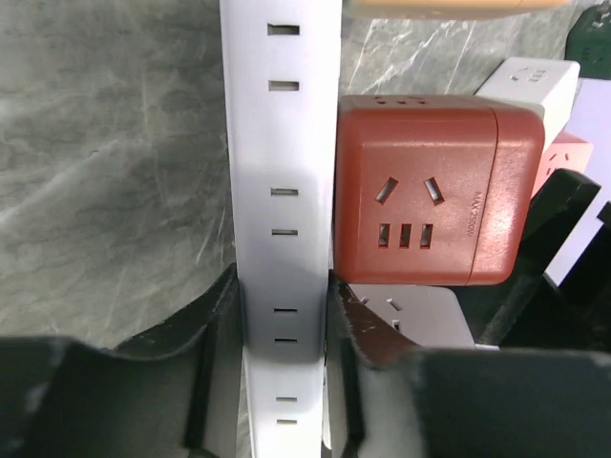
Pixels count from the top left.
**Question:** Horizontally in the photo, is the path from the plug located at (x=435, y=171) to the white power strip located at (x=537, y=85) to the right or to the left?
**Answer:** Right.

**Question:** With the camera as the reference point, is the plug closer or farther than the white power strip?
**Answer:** Closer.

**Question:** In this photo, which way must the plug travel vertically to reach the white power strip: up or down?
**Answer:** Up.

